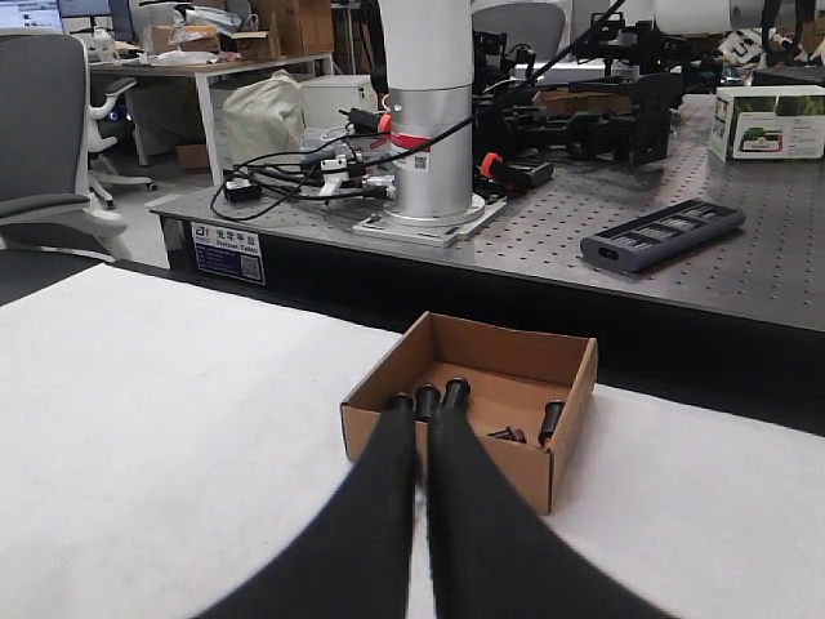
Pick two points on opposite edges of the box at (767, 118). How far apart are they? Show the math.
Physical span ≈ 10.3 cm
Endpoints: (767, 87), (767, 159)
Span in the image = 159 - 87 = 72 px
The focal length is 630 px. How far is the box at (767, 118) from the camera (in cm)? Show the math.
Depth = focal length · physical span / span in the image = 630 · 10.3 / 72 = 90.1 cm
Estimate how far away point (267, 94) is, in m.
3.62
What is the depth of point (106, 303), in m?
0.73
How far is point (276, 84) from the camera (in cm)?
366.6
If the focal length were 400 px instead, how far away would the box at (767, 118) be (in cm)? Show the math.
Depth = focal length · physical span / span in the image = 400 · 10.3 / 72 = 57.2 cm
